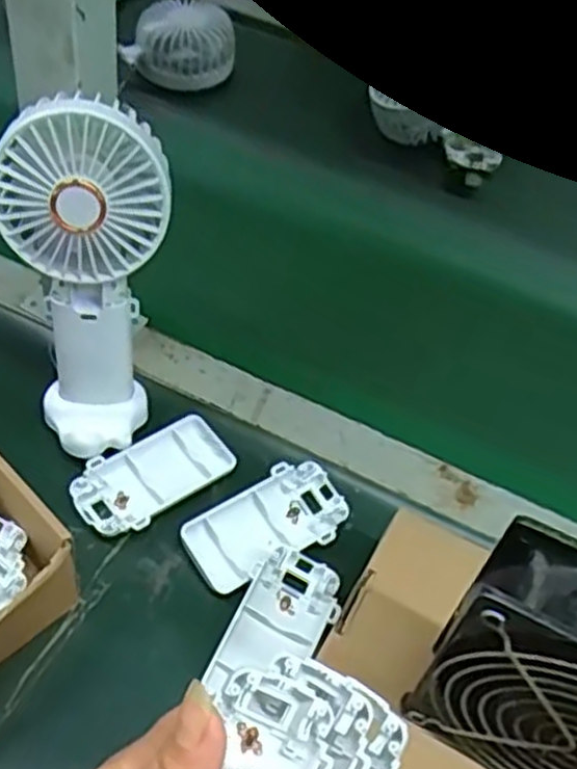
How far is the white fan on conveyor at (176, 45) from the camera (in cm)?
72.7
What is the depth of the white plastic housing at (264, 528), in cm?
46.8
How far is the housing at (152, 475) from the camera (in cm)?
48.4
